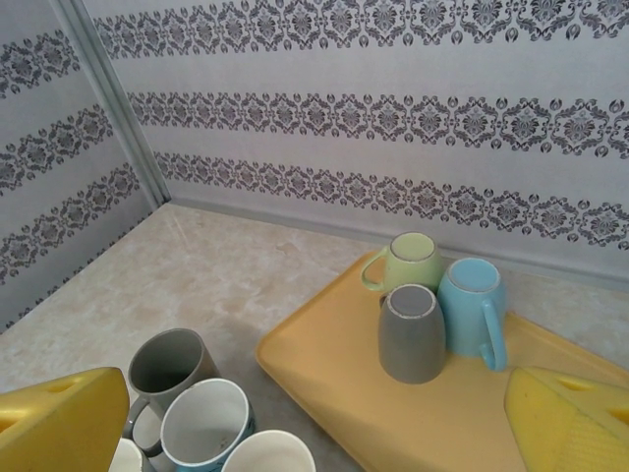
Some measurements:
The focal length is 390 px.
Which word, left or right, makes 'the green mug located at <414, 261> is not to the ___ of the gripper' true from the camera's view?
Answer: left
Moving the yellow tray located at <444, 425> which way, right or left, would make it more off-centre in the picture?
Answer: right
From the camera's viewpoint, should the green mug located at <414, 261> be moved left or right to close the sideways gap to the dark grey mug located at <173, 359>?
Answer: left
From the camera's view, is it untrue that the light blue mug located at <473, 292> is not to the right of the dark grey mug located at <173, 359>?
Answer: yes
